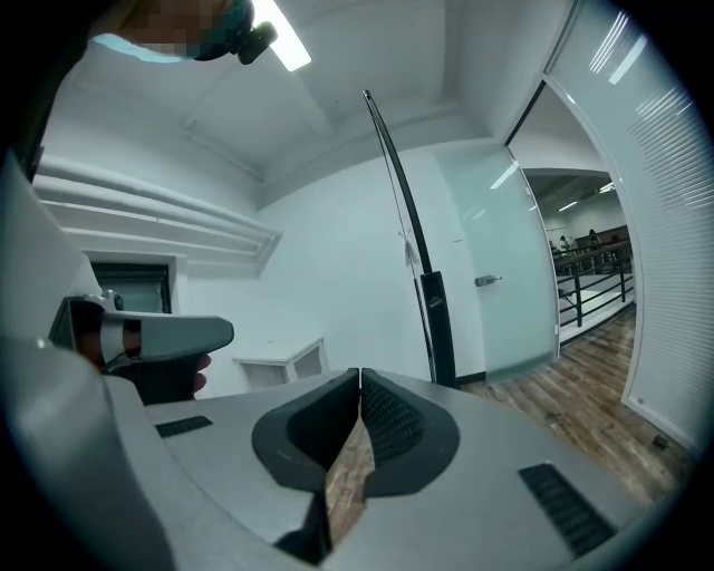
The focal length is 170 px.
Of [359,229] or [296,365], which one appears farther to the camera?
[296,365]

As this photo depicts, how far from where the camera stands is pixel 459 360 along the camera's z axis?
4.650 feet

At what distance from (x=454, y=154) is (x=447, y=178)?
33.5 centimetres

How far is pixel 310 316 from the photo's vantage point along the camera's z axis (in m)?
1.820

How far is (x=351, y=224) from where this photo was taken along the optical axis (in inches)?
65.47

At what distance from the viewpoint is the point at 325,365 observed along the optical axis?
1.766 meters

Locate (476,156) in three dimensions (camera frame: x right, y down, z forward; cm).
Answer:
(121.0, -133.2, 126.9)

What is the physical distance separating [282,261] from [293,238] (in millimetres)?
313

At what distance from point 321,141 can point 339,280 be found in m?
1.943

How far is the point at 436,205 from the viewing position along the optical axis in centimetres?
142.6

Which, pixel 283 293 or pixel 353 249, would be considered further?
pixel 283 293

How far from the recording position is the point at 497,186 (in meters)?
1.228

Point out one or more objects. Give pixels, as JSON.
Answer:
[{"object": "whiteboard", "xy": [432, 313]}]

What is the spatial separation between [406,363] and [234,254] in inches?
89.96

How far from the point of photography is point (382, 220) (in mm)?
1575

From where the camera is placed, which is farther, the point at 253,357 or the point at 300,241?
the point at 300,241

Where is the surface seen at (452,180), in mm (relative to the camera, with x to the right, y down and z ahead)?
(904, -1029, 1361)

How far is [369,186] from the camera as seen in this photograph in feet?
5.264
